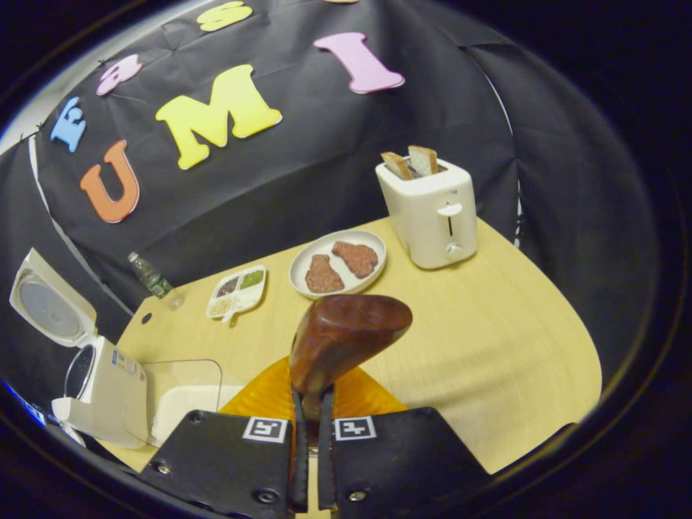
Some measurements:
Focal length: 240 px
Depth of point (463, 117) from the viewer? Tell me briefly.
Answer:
About 52.1 cm from the camera.
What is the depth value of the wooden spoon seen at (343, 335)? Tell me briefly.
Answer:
Maybe 6.7 cm.
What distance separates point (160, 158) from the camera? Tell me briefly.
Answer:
I'd estimate 48.9 cm.
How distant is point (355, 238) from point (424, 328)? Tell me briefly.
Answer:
The distance is about 28.3 cm.
